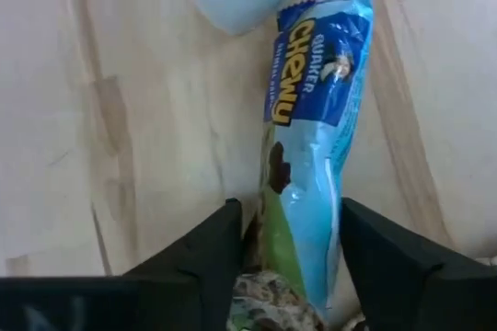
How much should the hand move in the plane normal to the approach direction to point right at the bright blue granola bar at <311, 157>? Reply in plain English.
Move 0.1 centimetres to the right and 2.9 centimetres up.
